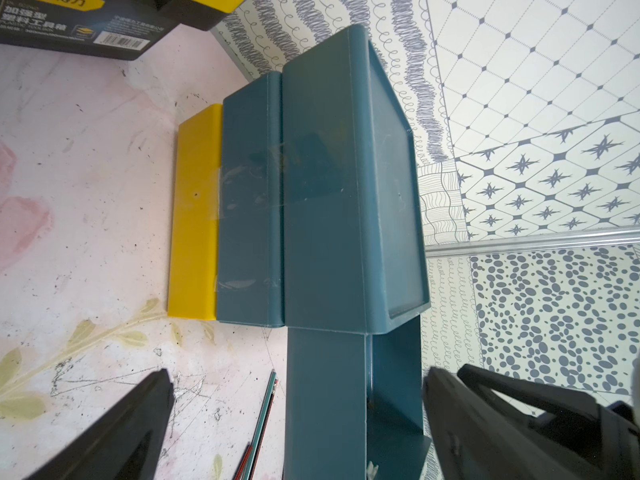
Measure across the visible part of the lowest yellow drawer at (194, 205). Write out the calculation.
Real size ≈ 19.4 cm
Edges: (191, 318), (198, 113)
Size in pixels = √((198 - 191)² + (318 - 113)²) = 205 px
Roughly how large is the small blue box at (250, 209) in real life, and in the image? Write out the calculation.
Real size ≈ 19.7 cm
Edges: (250, 83), (250, 325)
Size in pixels = 325 - 83 = 242 px
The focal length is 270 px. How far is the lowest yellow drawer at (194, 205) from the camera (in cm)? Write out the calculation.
Depth = focal length × real size / size in pixels = 270 × 19.4 / 205 = 25.6 cm
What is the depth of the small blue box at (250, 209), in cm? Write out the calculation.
Depth = focal length × real size / size in pixels = 270 × 19.7 / 242 = 22.0 cm
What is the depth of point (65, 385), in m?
0.21
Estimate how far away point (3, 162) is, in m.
0.19
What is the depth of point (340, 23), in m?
0.38
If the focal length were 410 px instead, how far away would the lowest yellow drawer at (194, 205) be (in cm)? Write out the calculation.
Depth = focal length × real size / size in pixels = 410 × 19.4 / 205 = 38.8 cm
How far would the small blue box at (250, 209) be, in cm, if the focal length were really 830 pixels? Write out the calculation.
Depth = focal length × real size / size in pixels = 830 × 19.7 / 242 = 67.6 cm
